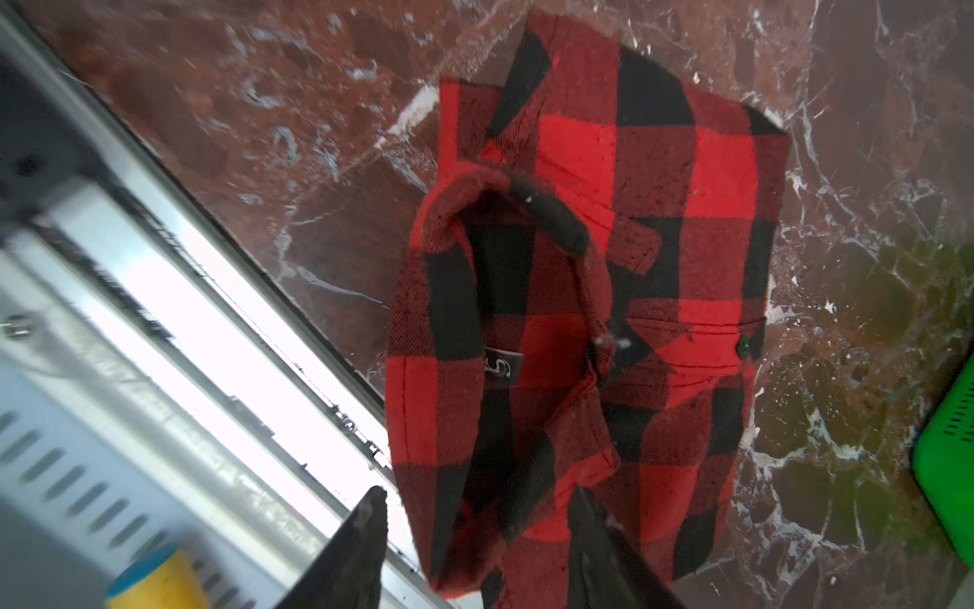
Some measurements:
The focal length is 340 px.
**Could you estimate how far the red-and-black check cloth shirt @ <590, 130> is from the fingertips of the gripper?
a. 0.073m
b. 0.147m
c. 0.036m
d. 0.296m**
b. 0.147m

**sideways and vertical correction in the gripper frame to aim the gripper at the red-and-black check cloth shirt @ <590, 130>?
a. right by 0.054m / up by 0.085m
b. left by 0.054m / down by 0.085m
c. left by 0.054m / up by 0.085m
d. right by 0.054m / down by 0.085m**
a. right by 0.054m / up by 0.085m

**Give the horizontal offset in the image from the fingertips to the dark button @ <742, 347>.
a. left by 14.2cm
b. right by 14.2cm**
b. right by 14.2cm

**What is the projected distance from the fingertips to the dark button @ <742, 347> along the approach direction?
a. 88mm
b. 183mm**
a. 88mm

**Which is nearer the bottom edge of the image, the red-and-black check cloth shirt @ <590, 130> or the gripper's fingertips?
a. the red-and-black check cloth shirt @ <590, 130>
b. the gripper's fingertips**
b. the gripper's fingertips

